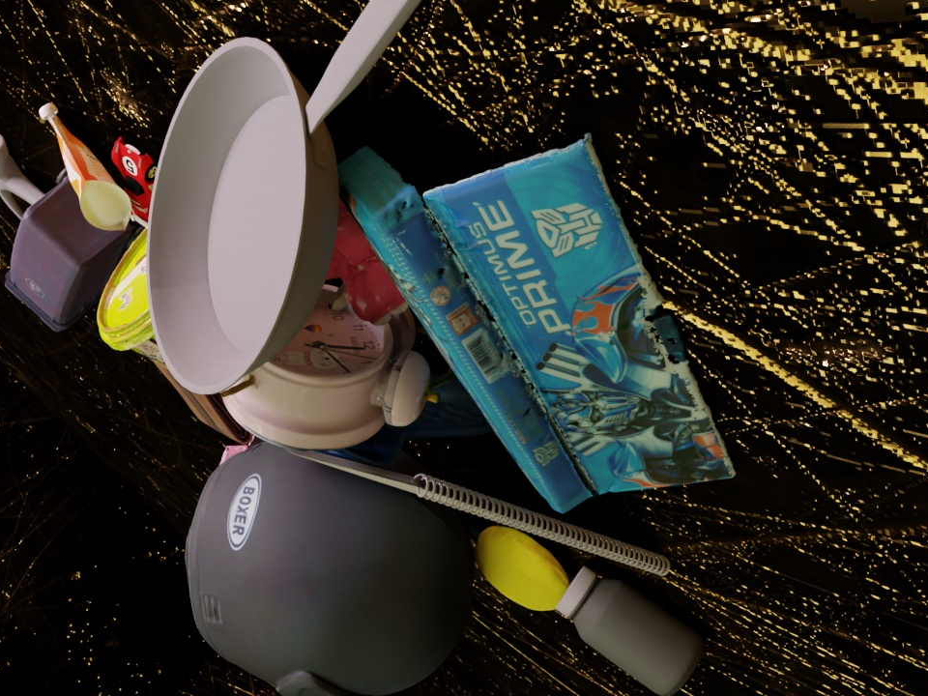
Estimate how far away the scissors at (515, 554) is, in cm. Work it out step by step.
Edge pixels: (476, 558), (562, 566)
Real size across the line of sight: about 8.3 cm
Apparent size = sqrt((562 - 476)^2 + (566 - 558)^2) = 86 px
Focal length: about 890 px
Depth = focal length * real size / apparent size = 890 * 8.3 / 86 = 85.9 cm
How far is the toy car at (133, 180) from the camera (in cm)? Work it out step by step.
Edge pixels: (117, 138), (148, 219)
Real size across the line of sight: about 7.3 cm
Apparent size = sqrt((148 - 117)^2 + (219 - 138)^2) = 87 px
Depth = focal length * real size / apparent size = 890 * 7.3 / 87 = 74.7 cm
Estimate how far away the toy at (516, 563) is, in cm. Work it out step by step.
Edge pixels: (478, 536), (560, 599)
Real size across the line of sight: about 9.4 cm
Apparent size = sqrt((560 - 478)^2 + (599 - 536)^2) = 103 px
Depth = focal length * real size / apparent size = 890 * 9.4 / 103 = 81.2 cm
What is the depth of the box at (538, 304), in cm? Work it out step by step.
Edge pixels: (339, 165), (732, 474)
Real size across the line of sight: about 27.9 cm
Apparent size = sqrt((732 - 339)^2 + (474 - 165)^2) = 500 px
Depth = focal length * real size / apparent size = 890 * 27.9 / 500 = 49.7 cm
